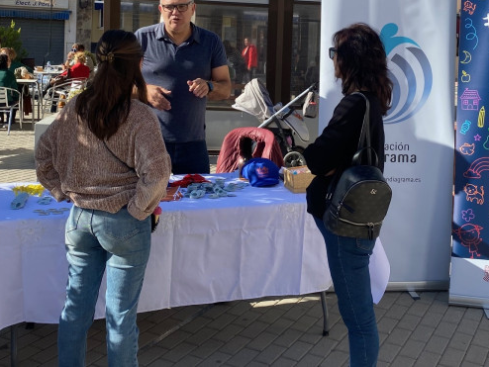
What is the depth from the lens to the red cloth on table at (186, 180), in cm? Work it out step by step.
Opposite edges: (168, 185), (204, 177)
True size across the line of sight ≈ 21.4 cm
Apparent size = √((204 − 168)² + (185 − 177)²) = 37 px
Focal length ≈ 660 px
Distance = focal length × true size ÷ apparent size = 660 × 21.4 ÷ 37 = 381.7 cm
